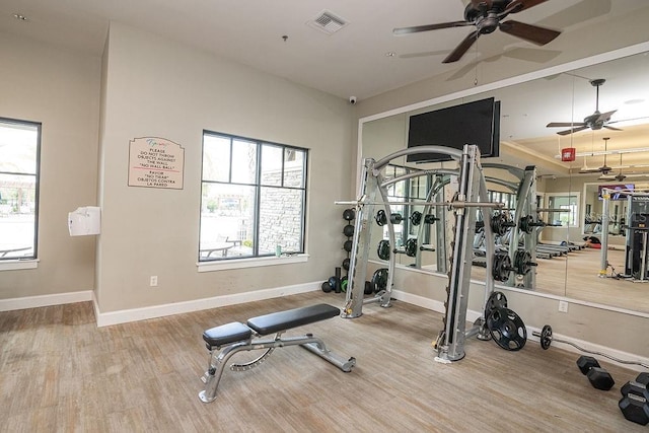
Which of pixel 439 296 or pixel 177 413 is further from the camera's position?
pixel 439 296

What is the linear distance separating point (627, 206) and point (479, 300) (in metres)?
1.86

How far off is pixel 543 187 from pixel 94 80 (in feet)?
19.6

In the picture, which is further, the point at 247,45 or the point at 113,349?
the point at 247,45

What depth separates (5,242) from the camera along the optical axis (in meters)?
4.12

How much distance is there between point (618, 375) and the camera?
116 inches

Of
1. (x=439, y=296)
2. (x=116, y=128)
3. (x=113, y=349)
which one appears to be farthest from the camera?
(x=439, y=296)

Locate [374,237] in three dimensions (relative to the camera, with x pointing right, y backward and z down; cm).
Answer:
(88, -577, 37)

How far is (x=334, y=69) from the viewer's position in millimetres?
4742

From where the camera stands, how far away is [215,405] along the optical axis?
2.30 metres

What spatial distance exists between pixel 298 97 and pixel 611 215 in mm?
4361

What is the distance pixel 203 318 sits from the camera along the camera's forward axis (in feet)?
13.3

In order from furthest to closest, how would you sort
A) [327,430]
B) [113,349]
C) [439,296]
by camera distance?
[439,296] → [113,349] → [327,430]

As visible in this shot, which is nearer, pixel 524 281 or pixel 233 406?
pixel 233 406

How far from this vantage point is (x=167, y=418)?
2.15 m

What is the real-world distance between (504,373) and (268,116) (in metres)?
4.33

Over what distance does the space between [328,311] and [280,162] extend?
294 cm

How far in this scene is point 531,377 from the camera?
2.85 metres

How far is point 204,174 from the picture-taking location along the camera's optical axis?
4504 millimetres

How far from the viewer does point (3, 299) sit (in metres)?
4.04

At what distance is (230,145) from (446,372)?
12.8ft

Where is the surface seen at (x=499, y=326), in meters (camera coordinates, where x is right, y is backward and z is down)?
(1.81, -3.40, 1.13)

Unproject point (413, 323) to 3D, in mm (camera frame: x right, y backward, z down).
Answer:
(1113, -4125, 1348)
